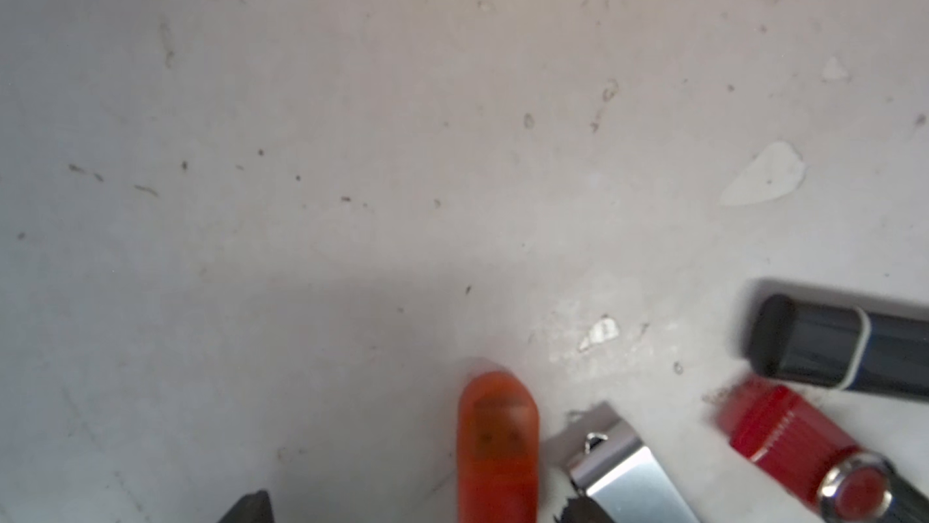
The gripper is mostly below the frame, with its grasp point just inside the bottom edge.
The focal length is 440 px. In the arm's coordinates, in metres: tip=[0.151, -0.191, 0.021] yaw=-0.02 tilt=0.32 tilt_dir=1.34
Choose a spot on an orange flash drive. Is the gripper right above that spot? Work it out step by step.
Orange flash drive: at (499, 510)
Spot straight below the gripper: (423, 495)
Offset right in the image ≈ 0.015 m
Offset up in the image ≈ 0.005 m (as if seen from straight overhead; perspective puts the point's pixel below the landing spot)
Image right, in the arm's axes = (cos(yaw), sin(yaw)) = (cos(-0.02), sin(-0.02)) = (1.000, -0.020)
Image up, in the arm's axes = (-sin(yaw), cos(yaw)) = (0.020, 1.000)
Move = offset right · image right + offset up · image up = 0.015 · (1.000, -0.020) + 0.005 · (0.020, 1.000) = (0.015, 0.005) m
Target = tip + move = (0.151, -0.191) + (0.015, 0.005) = (0.166, -0.186) m
Length of the move = √(0.015² + 0.005²) = 0.016 m
Lined up (within 0.02 m)? 0.016 < 0.02, so yes
